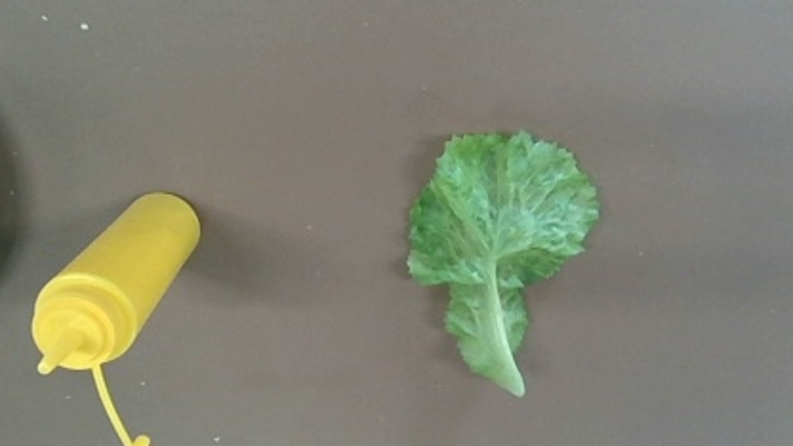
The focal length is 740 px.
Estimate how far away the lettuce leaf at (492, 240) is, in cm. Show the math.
Physical span ≈ 13.7 cm
Opposite edges: (453, 334), (536, 140)
Span in pixels = sqrt((536 - 453)^2 + (334 - 140)^2) = 211 px
Depth = focal length * physical span / span in pixels = 740 * 13.7 / 211 = 48.0 cm
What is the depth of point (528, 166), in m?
0.455
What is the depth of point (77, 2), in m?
0.423
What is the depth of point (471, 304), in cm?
47.9
